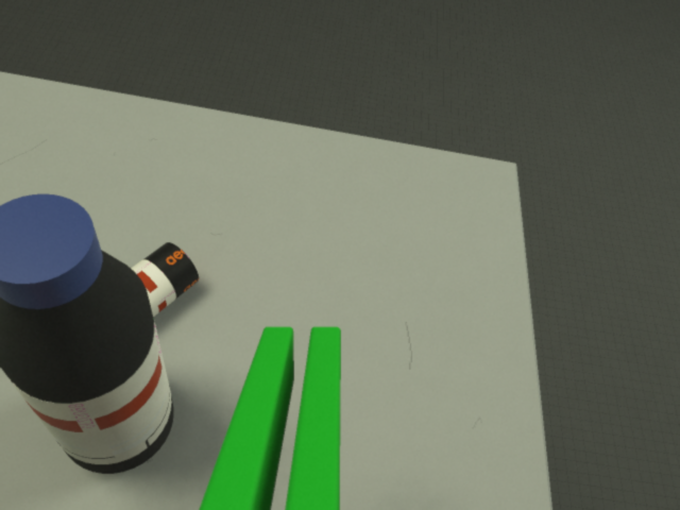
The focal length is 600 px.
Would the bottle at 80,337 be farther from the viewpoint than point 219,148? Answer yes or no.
No
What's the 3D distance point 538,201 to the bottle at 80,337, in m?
1.469 m
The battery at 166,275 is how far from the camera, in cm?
29.4 cm
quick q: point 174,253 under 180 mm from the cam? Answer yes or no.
No
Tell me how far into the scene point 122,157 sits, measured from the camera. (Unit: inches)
14.3 in
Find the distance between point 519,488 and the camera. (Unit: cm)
28.3 cm
